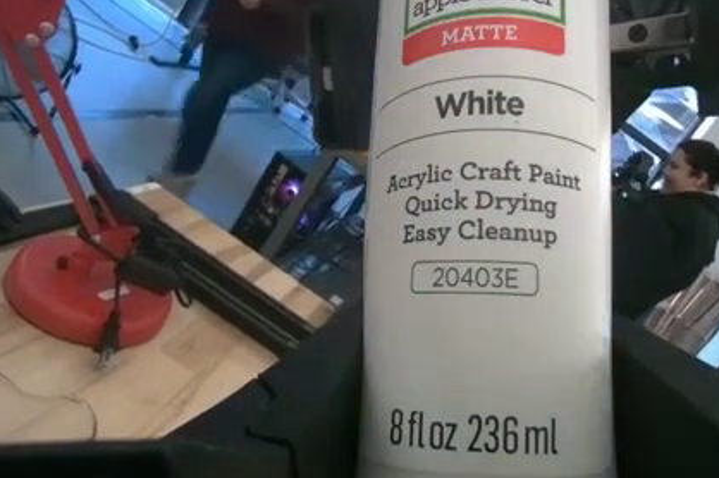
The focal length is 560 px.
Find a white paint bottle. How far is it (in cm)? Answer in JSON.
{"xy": [489, 391], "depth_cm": 7.7}
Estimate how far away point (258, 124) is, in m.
4.36
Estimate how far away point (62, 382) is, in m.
0.46
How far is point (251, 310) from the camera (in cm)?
68.7
